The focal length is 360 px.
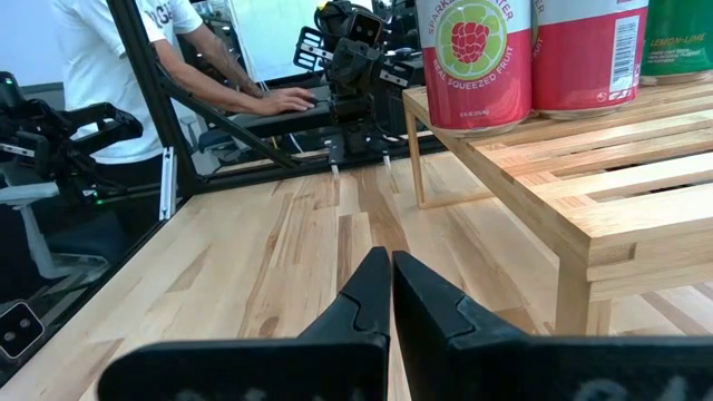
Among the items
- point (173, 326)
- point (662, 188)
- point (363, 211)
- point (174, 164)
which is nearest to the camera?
point (662, 188)

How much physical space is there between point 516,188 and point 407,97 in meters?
0.303

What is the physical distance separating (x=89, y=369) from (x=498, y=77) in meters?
0.429

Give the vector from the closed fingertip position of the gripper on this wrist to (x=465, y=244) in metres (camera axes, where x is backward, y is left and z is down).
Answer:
(-0.319, -0.110, 0.034)

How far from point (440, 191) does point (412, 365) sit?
51.3cm

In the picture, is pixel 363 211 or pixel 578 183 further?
pixel 363 211

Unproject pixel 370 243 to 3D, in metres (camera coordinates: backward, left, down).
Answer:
(-0.467, -0.009, 0.056)

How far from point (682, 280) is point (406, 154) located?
649 mm

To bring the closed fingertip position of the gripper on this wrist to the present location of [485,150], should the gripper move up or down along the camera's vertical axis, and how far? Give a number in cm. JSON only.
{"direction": "up", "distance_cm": 4.6}

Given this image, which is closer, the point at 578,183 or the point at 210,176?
the point at 578,183

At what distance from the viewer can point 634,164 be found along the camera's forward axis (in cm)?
17.3

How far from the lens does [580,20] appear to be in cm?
19.7

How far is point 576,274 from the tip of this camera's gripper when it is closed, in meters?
0.069

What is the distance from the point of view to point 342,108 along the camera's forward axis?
69.7 centimetres

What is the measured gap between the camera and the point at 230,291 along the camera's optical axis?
1.370ft

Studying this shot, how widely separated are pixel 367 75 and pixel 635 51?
36.8 centimetres

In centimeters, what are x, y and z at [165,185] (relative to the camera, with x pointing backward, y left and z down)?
(-69.6, 38.6, -2.8)

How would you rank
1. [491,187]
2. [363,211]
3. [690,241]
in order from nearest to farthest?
[690,241] < [491,187] < [363,211]

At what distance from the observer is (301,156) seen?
875 millimetres

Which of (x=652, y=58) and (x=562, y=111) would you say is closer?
(x=562, y=111)

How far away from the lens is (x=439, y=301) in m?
0.071

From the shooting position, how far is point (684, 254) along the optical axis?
0.120 metres

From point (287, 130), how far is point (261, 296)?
774 millimetres

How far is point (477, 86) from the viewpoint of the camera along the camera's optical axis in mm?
209

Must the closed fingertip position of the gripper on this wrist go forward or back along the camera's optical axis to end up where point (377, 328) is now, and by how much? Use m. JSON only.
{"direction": "back", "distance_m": 0.048}

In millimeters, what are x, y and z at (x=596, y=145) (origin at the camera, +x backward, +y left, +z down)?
(-188, -122, -29)

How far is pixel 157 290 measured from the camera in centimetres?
44.5
